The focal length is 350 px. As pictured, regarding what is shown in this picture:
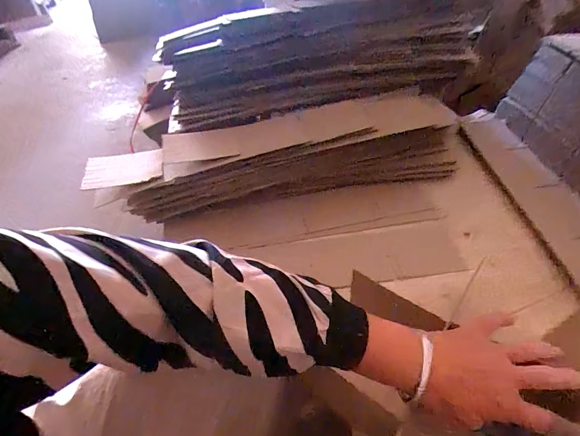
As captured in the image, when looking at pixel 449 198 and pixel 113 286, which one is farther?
pixel 449 198

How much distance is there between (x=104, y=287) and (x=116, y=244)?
4.1cm

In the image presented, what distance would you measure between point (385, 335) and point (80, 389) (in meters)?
0.309

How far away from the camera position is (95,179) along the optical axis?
0.550 metres

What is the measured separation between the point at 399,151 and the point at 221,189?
0.347 metres

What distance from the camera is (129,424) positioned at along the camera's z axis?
14.72 inches

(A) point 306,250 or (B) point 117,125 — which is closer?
(A) point 306,250

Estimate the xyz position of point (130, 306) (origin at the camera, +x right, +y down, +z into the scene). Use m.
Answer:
(-0.114, 0.063, 0.249)

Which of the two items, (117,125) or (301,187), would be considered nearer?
(301,187)

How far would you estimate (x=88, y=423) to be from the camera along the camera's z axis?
35.3 centimetres

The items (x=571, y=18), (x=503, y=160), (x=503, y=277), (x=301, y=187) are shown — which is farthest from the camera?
(x=571, y=18)

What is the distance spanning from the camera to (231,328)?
282 millimetres

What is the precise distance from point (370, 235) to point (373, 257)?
0.044m

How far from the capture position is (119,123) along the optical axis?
82.57 inches

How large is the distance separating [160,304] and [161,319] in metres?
0.012

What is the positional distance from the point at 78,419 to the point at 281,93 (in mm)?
585

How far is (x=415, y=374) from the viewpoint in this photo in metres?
0.306

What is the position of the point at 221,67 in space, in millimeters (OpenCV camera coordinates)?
(-143, -313, 725)

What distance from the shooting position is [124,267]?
254mm

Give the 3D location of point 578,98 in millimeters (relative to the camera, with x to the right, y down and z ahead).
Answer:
(592, -245, 716)

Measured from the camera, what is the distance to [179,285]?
275 mm

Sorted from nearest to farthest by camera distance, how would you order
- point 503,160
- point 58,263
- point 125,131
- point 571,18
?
point 58,263
point 503,160
point 571,18
point 125,131

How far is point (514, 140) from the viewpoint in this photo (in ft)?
2.687
